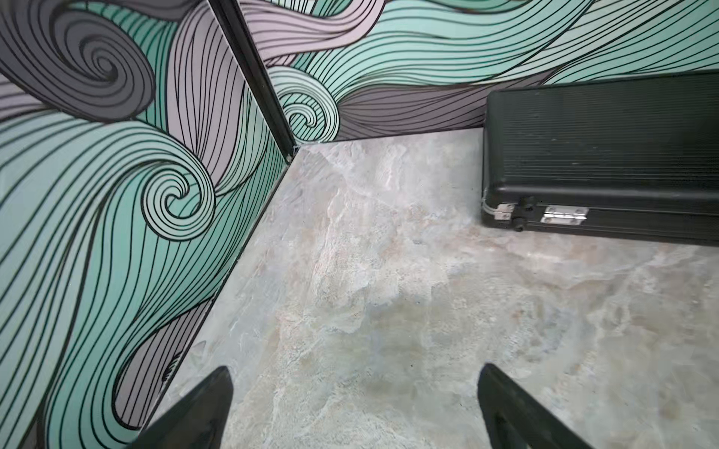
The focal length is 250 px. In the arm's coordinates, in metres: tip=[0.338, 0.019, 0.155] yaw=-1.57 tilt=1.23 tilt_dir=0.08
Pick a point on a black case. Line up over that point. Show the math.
Black case: pixel (603, 153)
Going straight down, the gripper lands at: (397, 430)
Offset right in the image ≈ 0.234 m
Offset up in the image ≈ 0.194 m
Image right, in the arm's axes = (cos(yaw), sin(yaw)) = (cos(-1.57), sin(-1.57)) = (0.001, -1.000)
Image up, in the arm's axes = (-sin(yaw), cos(yaw)) = (1.000, 0.001)
Move = offset right · image right + offset up · image up = 0.234 · (0.001, -1.000) + 0.194 · (1.000, 0.001) = (0.194, -0.234) m
Target = tip + move = (0.338, 0.019) + (0.194, -0.234) = (0.532, -0.215) m
Distance to move = √(0.194² + (-0.234)²) = 0.304 m
Lined up to begin with (within 0.02 m)? 0.304 ≥ 0.02, so no
